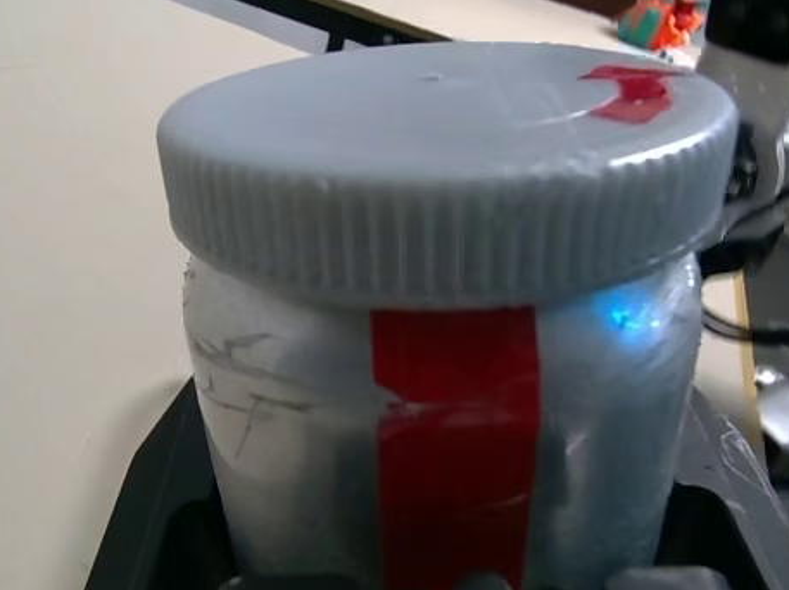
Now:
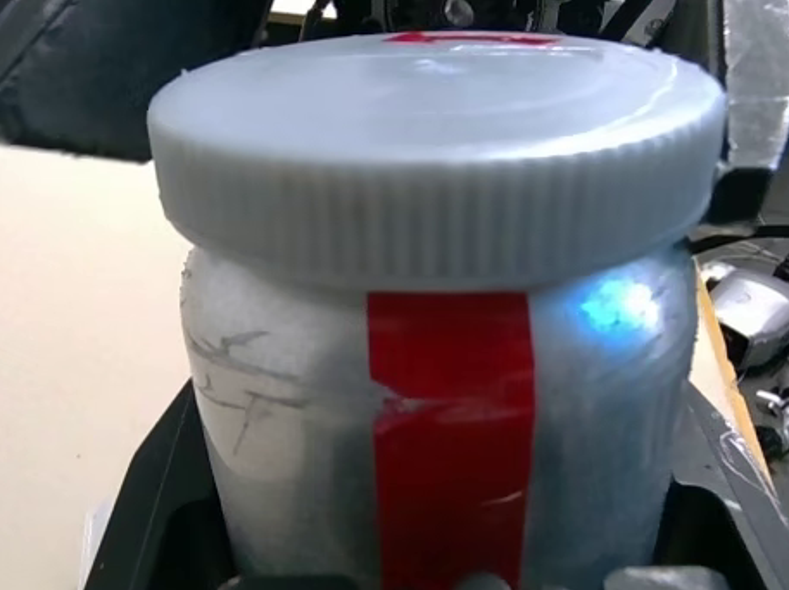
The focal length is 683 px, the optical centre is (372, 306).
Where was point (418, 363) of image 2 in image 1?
moved
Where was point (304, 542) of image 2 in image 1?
on the gripper
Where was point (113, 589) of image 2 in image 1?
on the gripper
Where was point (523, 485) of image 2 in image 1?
on the gripper
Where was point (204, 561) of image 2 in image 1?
on the gripper
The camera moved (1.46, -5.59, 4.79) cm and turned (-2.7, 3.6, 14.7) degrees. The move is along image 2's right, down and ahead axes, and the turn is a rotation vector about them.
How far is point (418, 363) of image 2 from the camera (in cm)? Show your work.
Match in image 1: it moved, so can't triangulate
Depth ≈ 6.2 cm
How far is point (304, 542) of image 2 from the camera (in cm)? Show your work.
Match in image 1: it moves with the camera, so can't triangulate
Depth ≈ 7.2 cm
